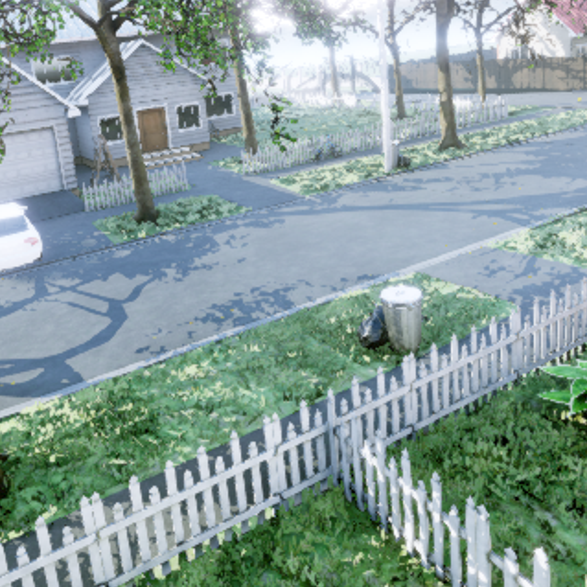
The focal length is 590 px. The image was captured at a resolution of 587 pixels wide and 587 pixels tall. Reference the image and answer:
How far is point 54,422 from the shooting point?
29.4 ft

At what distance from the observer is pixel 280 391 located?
373 inches

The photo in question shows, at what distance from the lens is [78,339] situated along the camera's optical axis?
1158cm

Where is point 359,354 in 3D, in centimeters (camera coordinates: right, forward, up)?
(103, 1027, -90)

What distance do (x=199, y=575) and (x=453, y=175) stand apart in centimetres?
1760

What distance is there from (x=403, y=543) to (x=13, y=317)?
9564 mm

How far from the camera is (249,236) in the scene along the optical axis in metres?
16.7

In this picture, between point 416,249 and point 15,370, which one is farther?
point 416,249

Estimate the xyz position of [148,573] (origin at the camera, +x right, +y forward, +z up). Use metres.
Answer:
(-1.48, 6.35, -2.68)

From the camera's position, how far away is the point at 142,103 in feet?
87.3

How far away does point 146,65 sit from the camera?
85.6ft

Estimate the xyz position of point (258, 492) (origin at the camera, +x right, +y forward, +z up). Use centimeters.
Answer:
(-43, 695, -208)

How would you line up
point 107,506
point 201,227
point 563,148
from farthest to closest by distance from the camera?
point 563,148 → point 201,227 → point 107,506

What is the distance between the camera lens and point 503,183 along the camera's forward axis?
64.8 ft

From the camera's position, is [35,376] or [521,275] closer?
[35,376]

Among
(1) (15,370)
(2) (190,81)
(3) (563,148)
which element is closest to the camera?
(1) (15,370)

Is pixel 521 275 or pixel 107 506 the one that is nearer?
pixel 107 506

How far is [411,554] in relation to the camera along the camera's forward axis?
6619 mm

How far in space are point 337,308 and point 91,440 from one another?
214 inches

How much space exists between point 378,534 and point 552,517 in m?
1.78

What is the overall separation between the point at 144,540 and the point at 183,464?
177cm

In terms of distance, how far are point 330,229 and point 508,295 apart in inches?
233

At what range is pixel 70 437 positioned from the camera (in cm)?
873
